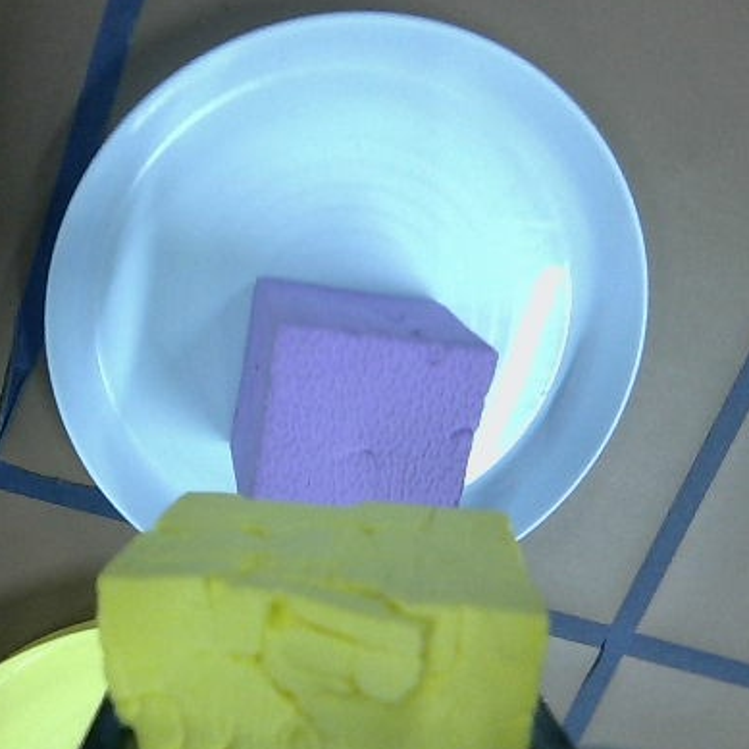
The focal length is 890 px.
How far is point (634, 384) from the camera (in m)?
0.307
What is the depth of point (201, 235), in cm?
27.6
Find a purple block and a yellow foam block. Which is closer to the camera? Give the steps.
Purple block: pixel (361, 395), depth ≈ 23.1 cm
Yellow foam block: pixel (318, 669), depth ≈ 11.7 cm
Depths: 11.7 < 23.1
Closer: yellow foam block
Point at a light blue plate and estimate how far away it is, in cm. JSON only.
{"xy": [205, 205], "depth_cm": 27.3}
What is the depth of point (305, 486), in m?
0.238
